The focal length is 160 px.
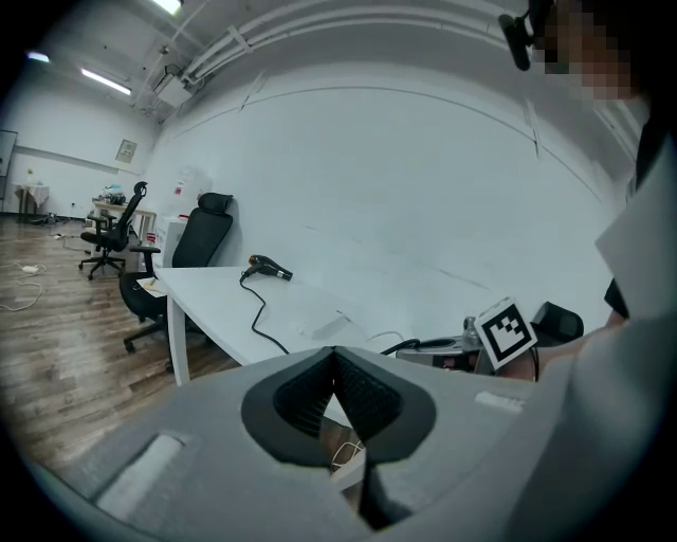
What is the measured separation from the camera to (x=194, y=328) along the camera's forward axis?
100.9cm

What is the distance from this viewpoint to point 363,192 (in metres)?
0.778

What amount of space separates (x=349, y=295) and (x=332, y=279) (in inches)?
4.78

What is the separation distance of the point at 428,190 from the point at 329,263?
637 mm

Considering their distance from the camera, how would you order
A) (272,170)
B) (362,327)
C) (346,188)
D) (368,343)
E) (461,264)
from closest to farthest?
(368,343) < (362,327) < (461,264) < (346,188) < (272,170)

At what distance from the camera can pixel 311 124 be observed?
850 mm

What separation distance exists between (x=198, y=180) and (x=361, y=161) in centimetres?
138.2

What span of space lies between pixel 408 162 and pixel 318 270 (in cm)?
75.6

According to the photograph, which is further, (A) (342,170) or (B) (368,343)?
(A) (342,170)

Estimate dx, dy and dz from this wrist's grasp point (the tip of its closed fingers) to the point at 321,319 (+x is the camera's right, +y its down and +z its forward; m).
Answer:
(-0.056, 0.097, 0.353)

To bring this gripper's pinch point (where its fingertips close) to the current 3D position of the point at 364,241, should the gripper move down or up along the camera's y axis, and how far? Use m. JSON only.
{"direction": "up", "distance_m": 0.189}

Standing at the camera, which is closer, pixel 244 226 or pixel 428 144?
pixel 428 144

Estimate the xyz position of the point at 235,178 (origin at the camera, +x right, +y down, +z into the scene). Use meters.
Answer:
(-0.799, -0.713, 1.031)

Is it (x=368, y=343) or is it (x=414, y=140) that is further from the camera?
(x=414, y=140)

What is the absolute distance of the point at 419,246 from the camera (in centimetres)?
71.3

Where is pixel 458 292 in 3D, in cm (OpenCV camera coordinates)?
(59.3, 11.7, 66.5)

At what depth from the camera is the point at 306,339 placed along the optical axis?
38.4cm

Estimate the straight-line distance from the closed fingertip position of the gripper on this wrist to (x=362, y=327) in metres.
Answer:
0.486

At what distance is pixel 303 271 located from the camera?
0.878 m

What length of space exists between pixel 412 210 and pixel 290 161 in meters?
0.802

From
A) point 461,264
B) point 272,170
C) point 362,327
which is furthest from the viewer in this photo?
point 272,170

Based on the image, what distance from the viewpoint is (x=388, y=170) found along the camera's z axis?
738 millimetres

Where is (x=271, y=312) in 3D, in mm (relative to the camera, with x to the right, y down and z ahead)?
(-197, 132, 450)

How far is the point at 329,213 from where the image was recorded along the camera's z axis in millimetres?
830

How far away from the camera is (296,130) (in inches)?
34.67

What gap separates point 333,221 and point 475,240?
0.732 m

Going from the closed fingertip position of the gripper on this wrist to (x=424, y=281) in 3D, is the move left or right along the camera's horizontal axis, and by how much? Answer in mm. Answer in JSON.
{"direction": "right", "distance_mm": 414}
